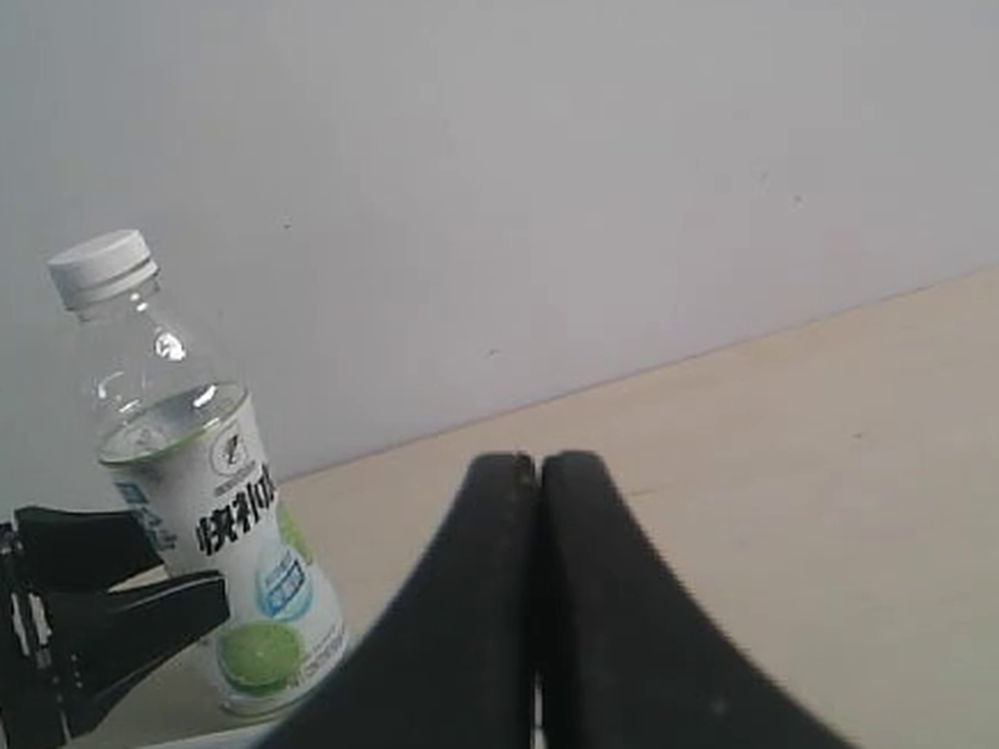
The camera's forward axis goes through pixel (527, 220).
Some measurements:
<question>State the position of the lime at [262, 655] relative to the fingertips of the gripper as x, y, z values in cm, with the camera axes being x right, y down, z forward.</question>
<answer>[-11.4, 15.1, 36.6]</answer>
